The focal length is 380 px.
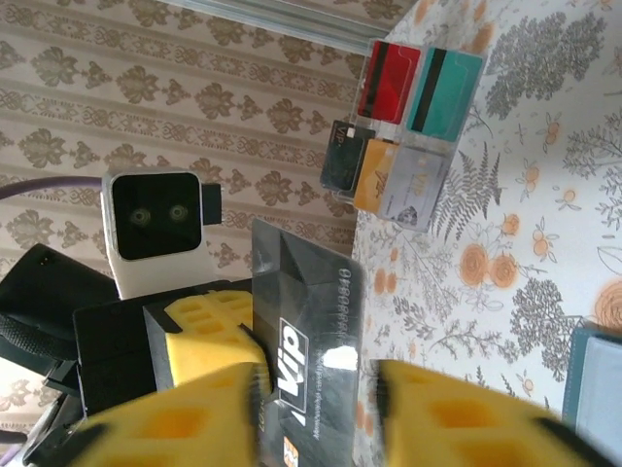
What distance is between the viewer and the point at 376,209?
0.469m

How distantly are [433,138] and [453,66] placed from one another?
2.98 inches

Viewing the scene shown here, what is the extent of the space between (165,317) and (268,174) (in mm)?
600

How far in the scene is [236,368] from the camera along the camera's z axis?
85 millimetres

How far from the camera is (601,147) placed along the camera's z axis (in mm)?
249

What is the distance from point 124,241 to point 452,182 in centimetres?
34.3

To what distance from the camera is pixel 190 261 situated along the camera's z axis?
0.649ft

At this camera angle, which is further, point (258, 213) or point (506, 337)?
point (258, 213)

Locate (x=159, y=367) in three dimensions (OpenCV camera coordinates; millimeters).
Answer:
(-60, 53, 148)

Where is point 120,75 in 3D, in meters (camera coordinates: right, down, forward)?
(-0.344, -0.280, 0.666)

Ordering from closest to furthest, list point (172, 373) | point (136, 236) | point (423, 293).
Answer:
point (172, 373) < point (136, 236) < point (423, 293)

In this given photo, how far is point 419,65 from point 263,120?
14.39 inches

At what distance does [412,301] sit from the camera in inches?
18.19

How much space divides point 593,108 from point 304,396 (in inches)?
11.12

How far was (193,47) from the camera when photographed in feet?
2.263

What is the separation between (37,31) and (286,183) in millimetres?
492

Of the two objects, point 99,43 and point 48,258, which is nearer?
point 48,258

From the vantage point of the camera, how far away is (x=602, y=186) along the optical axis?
244 millimetres

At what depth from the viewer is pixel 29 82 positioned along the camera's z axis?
2.089 feet

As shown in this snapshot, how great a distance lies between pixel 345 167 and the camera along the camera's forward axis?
1.632 ft

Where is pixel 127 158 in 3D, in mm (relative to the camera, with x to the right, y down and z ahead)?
(-333, -134, 675)

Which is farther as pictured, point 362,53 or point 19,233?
point 362,53

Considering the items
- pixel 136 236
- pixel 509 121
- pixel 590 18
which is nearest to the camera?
pixel 136 236
